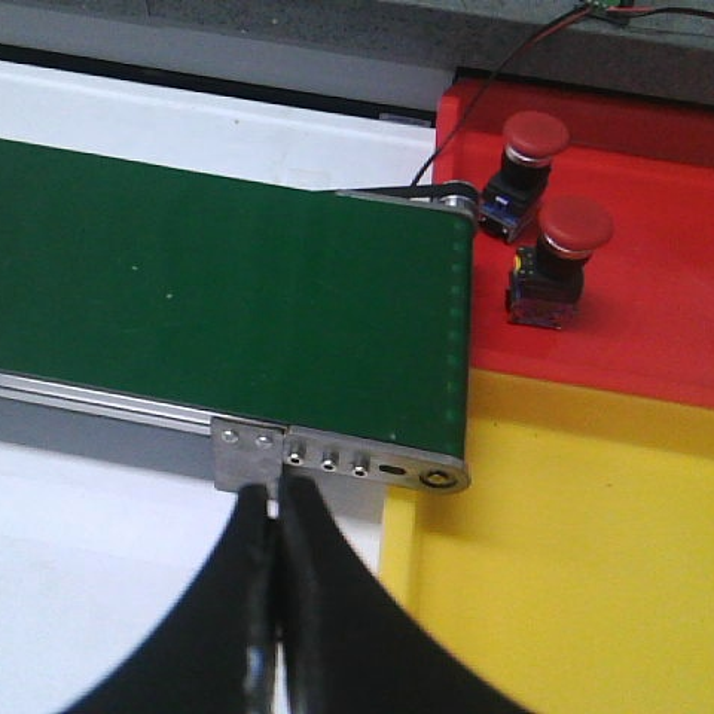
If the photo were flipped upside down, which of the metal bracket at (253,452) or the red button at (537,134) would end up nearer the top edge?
the metal bracket
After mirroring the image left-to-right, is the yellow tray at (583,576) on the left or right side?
left
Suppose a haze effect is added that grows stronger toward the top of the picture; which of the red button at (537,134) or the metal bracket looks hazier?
the red button
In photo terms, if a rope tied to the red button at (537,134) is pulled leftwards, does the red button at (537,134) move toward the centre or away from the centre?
toward the centre
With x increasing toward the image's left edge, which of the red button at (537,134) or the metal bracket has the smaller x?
the red button
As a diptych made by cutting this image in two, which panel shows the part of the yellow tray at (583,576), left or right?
right
